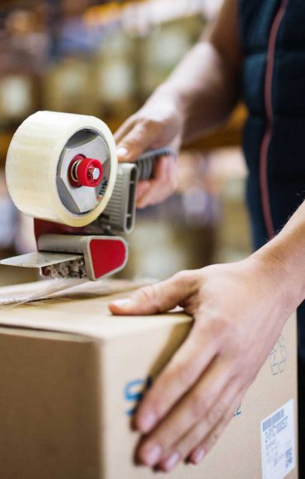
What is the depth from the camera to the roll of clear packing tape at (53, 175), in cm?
72.4
